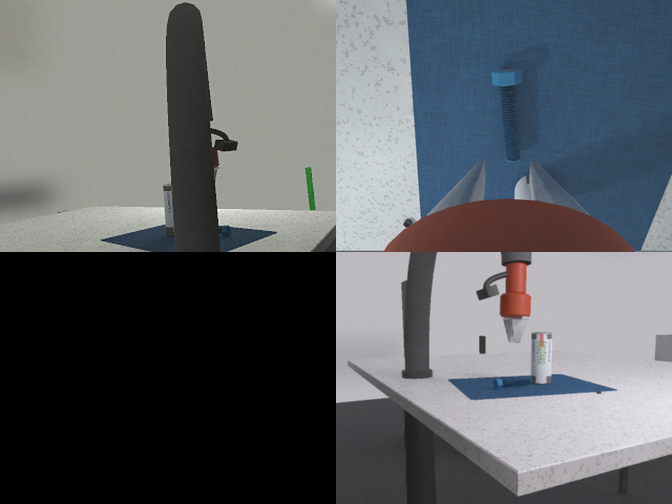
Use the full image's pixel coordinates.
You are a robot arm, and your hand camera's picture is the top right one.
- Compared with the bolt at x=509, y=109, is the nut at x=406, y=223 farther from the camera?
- Yes
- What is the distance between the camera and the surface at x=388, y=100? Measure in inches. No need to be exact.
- 9 inches
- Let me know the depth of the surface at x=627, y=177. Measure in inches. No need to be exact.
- 9 inches
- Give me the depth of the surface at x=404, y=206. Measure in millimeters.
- 265 millimeters
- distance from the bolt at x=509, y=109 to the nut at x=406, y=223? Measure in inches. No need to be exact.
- 8 inches
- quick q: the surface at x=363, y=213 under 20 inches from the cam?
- Yes
